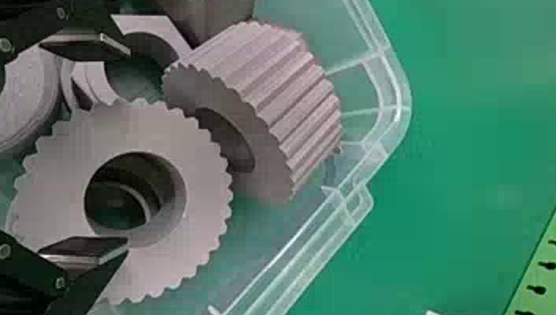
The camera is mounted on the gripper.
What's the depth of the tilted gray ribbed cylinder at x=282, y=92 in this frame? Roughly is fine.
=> About 18 centimetres.
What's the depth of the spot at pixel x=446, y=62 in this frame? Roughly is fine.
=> About 48 centimetres.
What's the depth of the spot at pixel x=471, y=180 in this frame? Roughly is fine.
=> About 50 centimetres.
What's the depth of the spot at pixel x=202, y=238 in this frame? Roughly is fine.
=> About 19 centimetres.
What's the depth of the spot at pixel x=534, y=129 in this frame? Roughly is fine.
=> About 60 centimetres.
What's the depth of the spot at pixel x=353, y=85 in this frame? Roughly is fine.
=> About 25 centimetres.
